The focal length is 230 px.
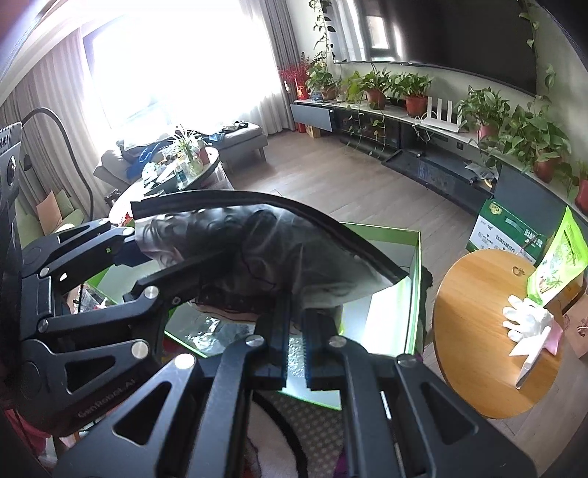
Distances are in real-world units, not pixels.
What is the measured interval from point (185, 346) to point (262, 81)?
8.669 ft

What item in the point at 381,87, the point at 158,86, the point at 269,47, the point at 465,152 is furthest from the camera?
the point at 269,47

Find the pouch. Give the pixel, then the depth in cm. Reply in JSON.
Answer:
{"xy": [257, 253], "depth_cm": 11.2}

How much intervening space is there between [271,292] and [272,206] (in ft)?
0.148

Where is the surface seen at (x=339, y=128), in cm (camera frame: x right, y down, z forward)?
(36.8, -93.8, 172.3)

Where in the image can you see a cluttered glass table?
(173, 176)

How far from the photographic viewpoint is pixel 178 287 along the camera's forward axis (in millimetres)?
90

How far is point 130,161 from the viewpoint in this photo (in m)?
1.304

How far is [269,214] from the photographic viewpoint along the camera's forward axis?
11.4 centimetres

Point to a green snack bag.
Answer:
(559, 268)

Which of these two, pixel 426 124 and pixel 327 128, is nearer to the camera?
pixel 426 124

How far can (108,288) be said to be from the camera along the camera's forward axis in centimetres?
33.1

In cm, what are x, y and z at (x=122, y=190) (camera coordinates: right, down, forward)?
(-135.7, -38.1, 135.3)

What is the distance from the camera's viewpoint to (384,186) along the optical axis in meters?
1.302

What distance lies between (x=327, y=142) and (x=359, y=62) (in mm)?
851

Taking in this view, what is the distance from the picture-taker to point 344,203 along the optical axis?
1.267 m

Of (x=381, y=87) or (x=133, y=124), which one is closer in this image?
(x=381, y=87)

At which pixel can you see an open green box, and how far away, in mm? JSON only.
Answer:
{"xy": [415, 290], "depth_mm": 198}

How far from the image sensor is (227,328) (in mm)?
215

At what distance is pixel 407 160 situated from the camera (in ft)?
3.972

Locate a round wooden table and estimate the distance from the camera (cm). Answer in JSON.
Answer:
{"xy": [474, 316], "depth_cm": 29.6}

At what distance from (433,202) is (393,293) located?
3.765ft
